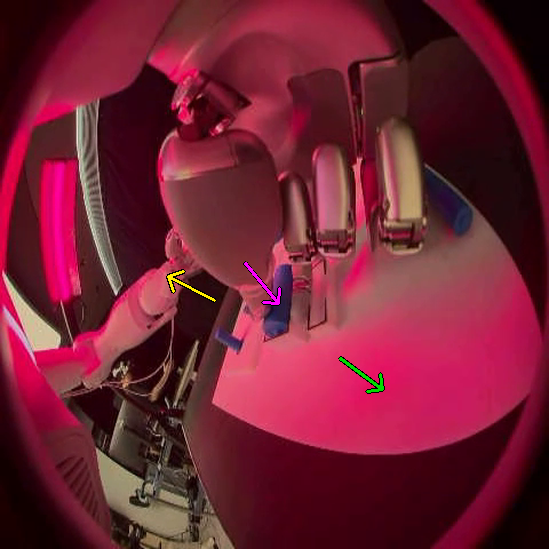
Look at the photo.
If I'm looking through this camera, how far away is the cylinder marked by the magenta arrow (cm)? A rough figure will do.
14 centimeters.

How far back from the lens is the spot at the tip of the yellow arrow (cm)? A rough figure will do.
31 centimeters.

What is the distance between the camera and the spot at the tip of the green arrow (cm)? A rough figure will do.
6 centimeters.

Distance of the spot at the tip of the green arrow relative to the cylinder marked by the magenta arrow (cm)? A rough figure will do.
10 centimeters.

